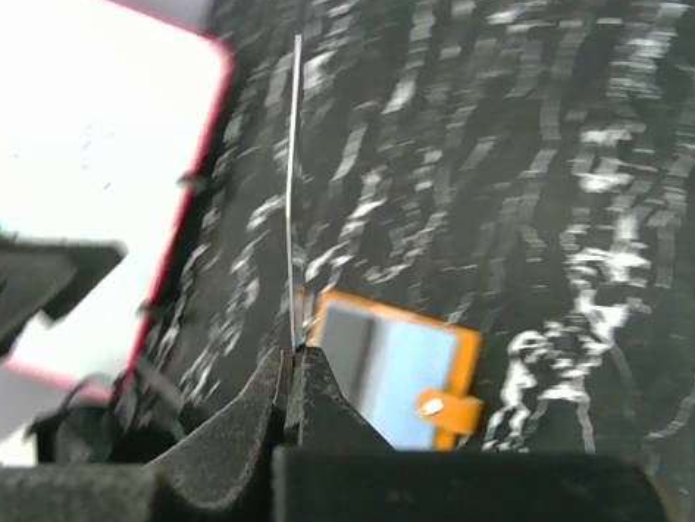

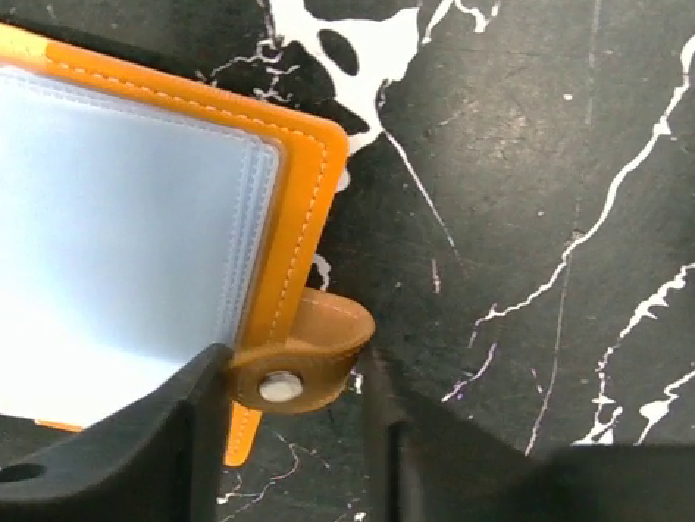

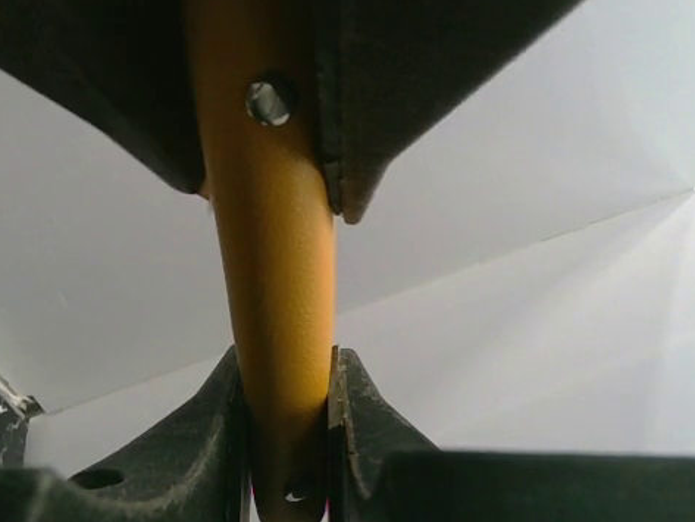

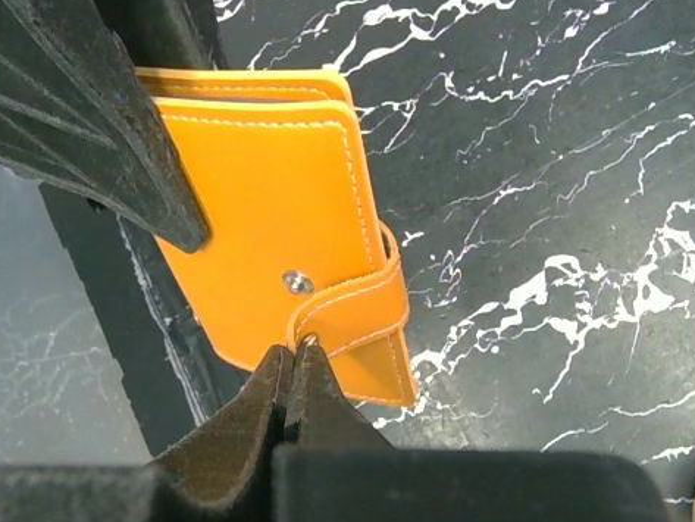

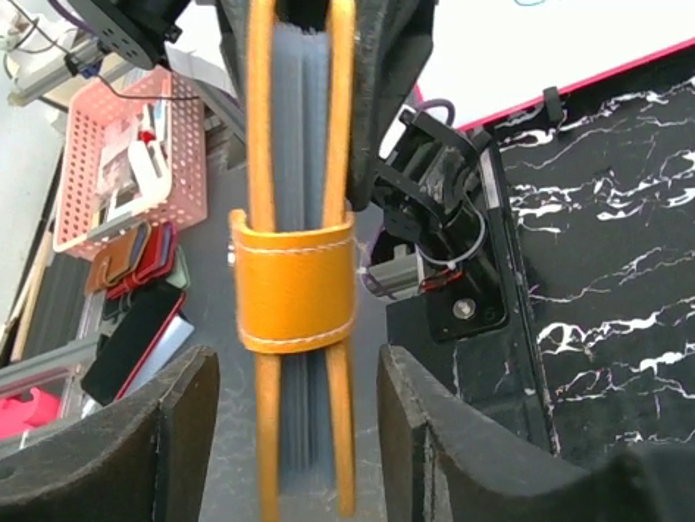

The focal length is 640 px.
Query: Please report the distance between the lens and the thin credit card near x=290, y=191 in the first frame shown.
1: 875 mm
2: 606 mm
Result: 2
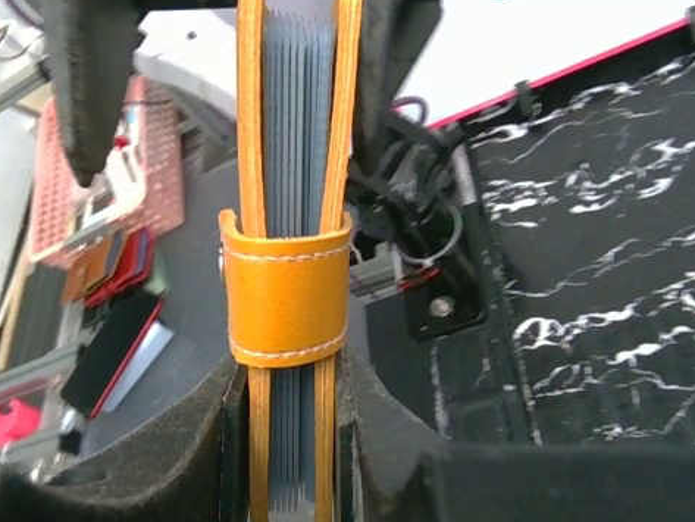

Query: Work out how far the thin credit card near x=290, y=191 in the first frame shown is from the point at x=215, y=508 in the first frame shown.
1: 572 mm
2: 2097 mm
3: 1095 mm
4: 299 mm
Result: 1
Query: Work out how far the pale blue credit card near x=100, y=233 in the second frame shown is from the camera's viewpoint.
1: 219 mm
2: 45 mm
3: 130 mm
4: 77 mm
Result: 3
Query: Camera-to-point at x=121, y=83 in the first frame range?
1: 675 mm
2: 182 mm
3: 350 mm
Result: 1
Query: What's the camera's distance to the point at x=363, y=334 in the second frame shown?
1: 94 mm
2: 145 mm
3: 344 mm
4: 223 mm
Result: 2
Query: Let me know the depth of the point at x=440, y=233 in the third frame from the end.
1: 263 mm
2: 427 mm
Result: 2
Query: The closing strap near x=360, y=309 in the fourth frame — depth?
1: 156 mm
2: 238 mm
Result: 1
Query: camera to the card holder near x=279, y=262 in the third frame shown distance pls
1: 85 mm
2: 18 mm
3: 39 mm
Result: 1
